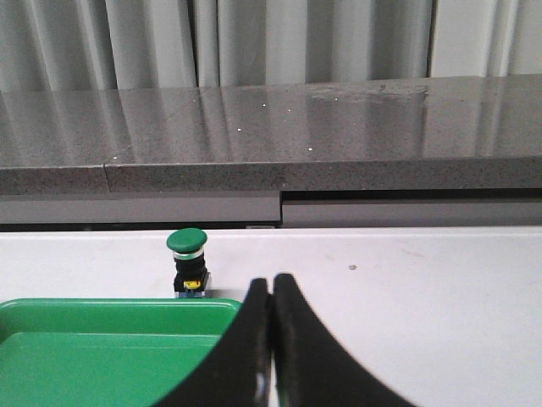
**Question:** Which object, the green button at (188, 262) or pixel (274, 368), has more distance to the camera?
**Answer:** green button at (188, 262)

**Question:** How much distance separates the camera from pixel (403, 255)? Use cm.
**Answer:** 49.0

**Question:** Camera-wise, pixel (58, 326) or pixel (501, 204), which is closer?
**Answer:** pixel (58, 326)

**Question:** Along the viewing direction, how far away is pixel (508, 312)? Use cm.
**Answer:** 39.5

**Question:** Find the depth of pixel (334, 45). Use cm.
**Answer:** 98.0

